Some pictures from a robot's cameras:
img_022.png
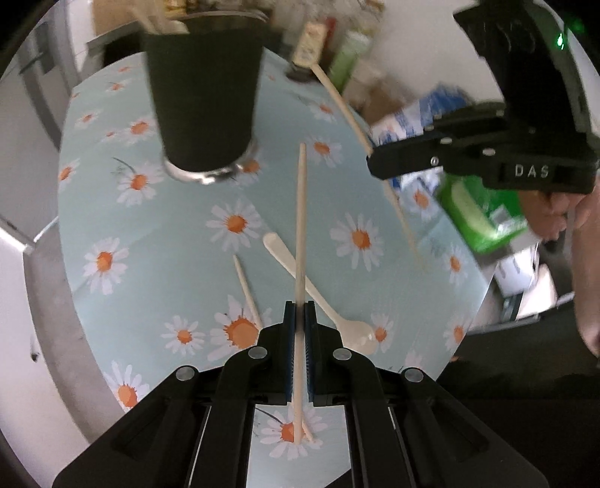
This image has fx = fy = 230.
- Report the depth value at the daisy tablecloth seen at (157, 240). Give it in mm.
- 196 millimetres
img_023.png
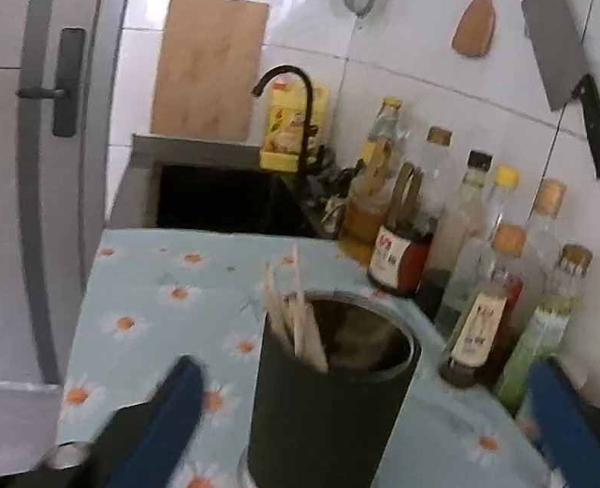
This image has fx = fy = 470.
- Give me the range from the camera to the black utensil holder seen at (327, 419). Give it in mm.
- 279 millimetres
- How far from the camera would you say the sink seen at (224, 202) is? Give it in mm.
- 1198 millimetres
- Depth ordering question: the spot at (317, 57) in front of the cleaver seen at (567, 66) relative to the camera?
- no
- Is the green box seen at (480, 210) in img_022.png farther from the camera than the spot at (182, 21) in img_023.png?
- no
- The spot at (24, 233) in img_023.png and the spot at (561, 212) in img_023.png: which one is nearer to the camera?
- the spot at (561, 212) in img_023.png
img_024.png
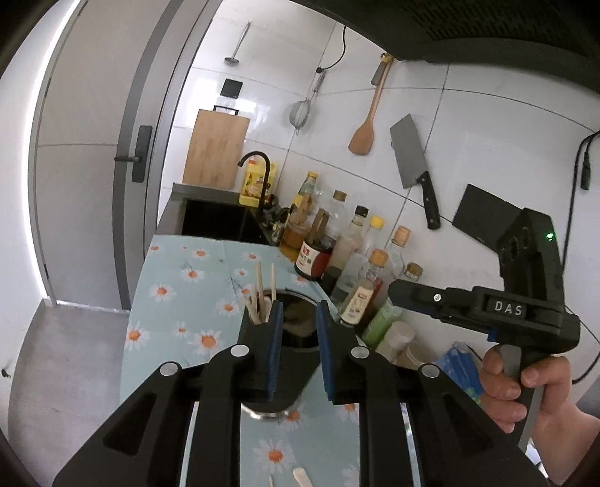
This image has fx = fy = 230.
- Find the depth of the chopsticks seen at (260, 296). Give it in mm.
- 260 millimetres
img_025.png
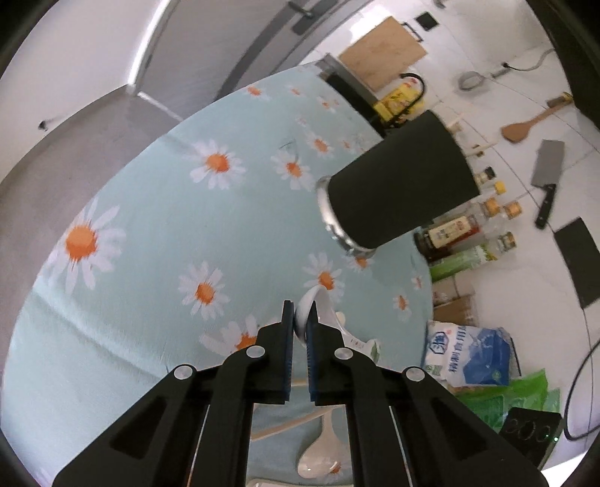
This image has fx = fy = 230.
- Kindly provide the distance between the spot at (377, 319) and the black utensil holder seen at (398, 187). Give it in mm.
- 148 millimetres
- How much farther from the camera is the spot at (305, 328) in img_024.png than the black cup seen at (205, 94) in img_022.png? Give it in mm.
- 153 millimetres
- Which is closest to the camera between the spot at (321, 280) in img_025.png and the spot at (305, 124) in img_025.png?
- the spot at (321, 280) in img_025.png
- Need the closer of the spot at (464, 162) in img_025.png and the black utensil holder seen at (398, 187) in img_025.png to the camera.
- the spot at (464, 162) in img_025.png
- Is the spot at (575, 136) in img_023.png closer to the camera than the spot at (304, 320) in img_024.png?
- no
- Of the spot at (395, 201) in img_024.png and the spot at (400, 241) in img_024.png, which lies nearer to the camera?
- the spot at (400, 241) in img_024.png
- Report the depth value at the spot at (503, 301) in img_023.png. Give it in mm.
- 477 millimetres
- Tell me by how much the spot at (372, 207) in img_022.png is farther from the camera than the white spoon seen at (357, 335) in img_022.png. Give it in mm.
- 63 millimetres
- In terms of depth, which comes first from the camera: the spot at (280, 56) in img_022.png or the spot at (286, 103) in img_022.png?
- the spot at (286, 103) in img_022.png
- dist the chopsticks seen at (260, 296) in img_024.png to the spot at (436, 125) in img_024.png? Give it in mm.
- 506 millimetres
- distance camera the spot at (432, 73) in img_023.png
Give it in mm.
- 784 millimetres
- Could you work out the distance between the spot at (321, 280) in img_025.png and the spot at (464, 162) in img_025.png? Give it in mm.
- 174 millimetres
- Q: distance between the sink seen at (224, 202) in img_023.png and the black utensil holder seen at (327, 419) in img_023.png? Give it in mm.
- 966 millimetres
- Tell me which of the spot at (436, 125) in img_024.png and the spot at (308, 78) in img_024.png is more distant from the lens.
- the spot at (308, 78) in img_024.png
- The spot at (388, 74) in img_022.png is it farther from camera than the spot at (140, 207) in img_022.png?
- yes
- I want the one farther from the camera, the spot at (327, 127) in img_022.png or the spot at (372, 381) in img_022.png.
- the spot at (327, 127) in img_022.png
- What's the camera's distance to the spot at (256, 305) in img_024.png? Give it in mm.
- 246 millimetres
